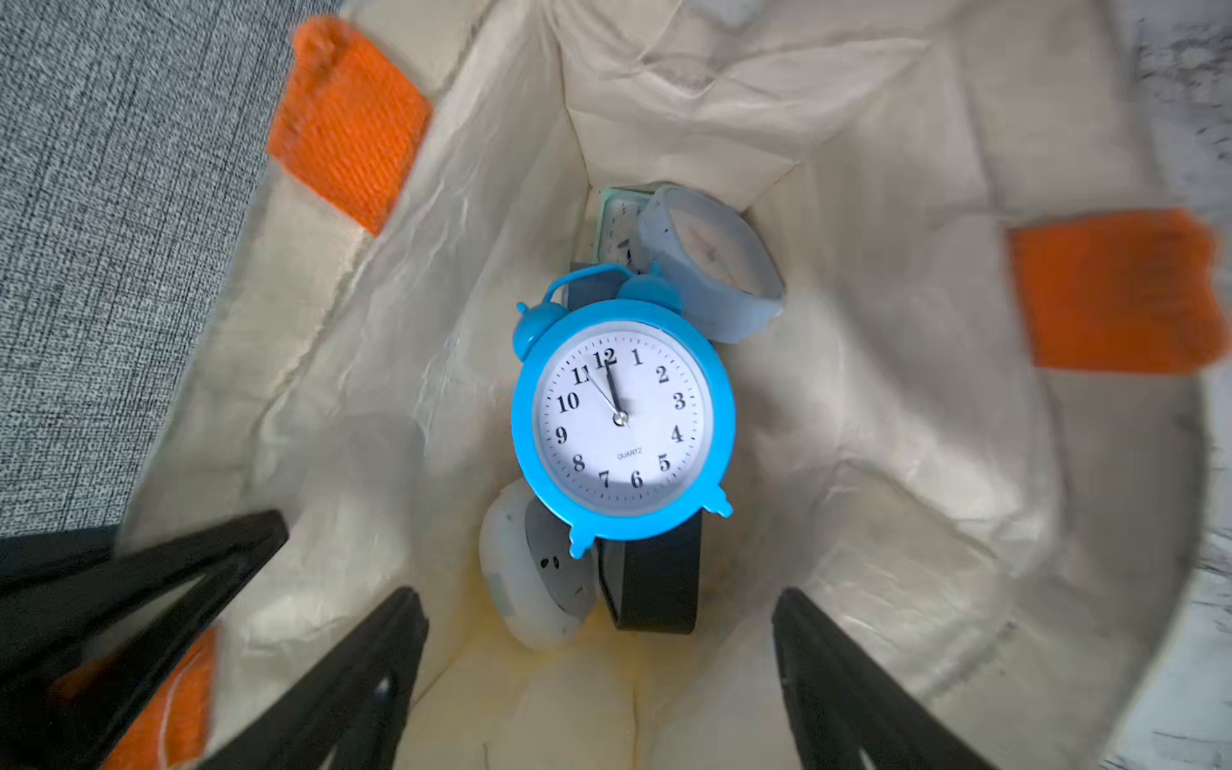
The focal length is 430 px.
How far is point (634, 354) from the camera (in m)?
0.16
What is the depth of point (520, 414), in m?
0.16
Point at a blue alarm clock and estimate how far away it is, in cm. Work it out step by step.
Pixel: (622, 394)
Endpoints: (512, 432), (725, 373)
Size in the image = sqrt((725 - 512)**2 + (432 - 373)**2) = 221 px
Physical size ~ 8.2 cm
Depth = focal length * physical size / size in the image = 430 * 8.2 / 221 = 16.0 cm
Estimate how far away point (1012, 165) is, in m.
0.11
